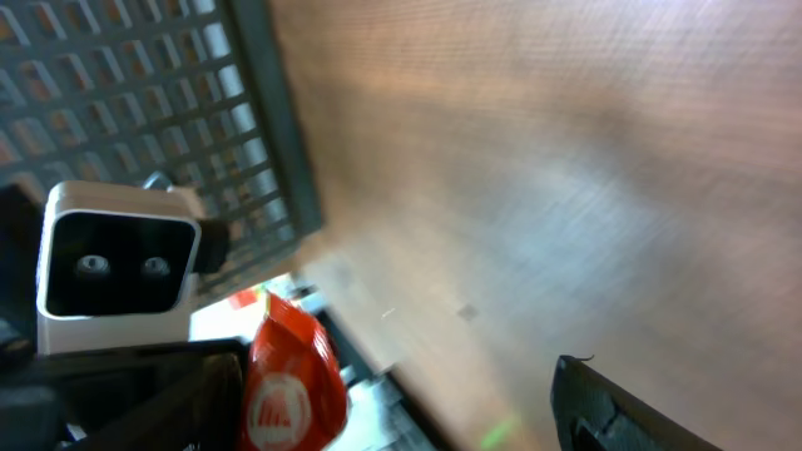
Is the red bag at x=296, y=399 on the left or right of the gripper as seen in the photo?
left
